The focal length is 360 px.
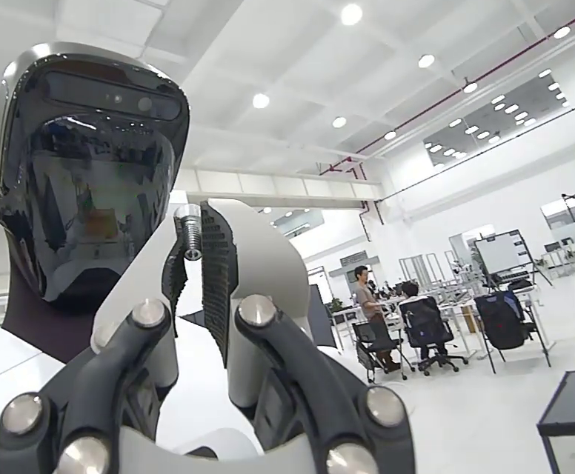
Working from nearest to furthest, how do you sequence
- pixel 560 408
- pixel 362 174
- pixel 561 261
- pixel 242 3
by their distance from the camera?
pixel 560 408, pixel 242 3, pixel 561 261, pixel 362 174

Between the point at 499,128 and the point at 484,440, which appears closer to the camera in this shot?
the point at 484,440

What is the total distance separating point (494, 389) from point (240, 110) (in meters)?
4.618

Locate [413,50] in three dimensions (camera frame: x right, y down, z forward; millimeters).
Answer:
(1834, -2774, 5529)

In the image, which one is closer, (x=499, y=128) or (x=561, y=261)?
(x=561, y=261)

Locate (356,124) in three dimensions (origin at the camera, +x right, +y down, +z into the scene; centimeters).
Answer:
(118.3, -202.6, 668.6)

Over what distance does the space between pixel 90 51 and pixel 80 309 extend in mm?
210

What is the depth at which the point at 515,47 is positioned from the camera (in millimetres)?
6205

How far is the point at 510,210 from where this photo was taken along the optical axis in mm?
6344

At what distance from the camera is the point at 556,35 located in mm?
5928

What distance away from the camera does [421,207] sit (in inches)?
282.14

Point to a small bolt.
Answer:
(188, 229)

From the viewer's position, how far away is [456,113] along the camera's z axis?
22.729 feet

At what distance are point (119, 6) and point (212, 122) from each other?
7.248ft

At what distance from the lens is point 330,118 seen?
626.7cm

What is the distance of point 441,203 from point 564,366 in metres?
3.968

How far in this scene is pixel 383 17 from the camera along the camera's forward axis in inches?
188.65

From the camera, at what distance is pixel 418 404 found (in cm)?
361.3
